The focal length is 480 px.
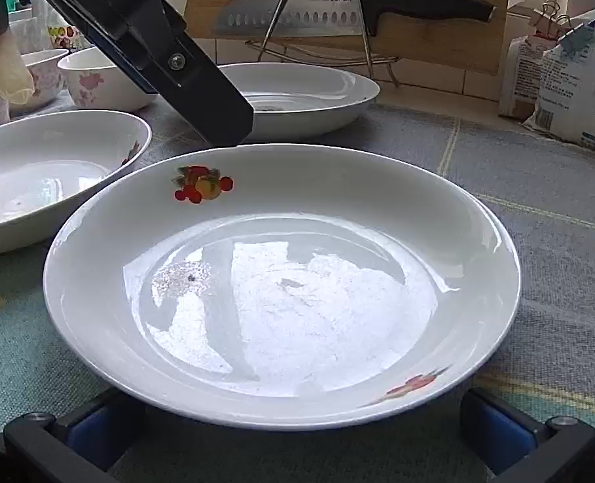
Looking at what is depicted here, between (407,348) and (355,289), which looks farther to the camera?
(355,289)

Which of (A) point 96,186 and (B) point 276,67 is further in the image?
(B) point 276,67

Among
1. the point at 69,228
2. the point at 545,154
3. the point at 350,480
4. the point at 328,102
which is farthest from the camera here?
the point at 328,102

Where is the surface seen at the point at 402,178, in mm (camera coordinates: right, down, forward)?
(52, -31, 236)

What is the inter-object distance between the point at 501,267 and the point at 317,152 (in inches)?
4.74

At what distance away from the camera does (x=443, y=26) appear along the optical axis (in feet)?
1.37

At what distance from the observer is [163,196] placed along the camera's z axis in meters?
0.23

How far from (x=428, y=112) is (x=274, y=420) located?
0.41m

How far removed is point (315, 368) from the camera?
0.16 m

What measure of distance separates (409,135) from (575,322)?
234 millimetres

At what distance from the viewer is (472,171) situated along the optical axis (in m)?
0.32

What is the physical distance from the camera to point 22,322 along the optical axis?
18.1 cm

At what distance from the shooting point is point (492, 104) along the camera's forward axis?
1.654ft

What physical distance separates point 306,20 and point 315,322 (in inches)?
15.00

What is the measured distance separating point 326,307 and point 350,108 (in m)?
0.19

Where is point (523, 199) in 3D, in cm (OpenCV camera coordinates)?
(14.5, -2.9, 29.0)

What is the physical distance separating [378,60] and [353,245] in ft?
0.98

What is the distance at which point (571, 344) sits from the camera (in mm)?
175

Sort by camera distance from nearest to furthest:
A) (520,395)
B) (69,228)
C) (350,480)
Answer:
(350,480)
(520,395)
(69,228)

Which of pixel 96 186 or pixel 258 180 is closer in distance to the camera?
pixel 96 186

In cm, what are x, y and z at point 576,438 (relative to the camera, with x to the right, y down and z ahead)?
(5.2, 3.6, 7.4)

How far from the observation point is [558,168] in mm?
341

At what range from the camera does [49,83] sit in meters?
0.46
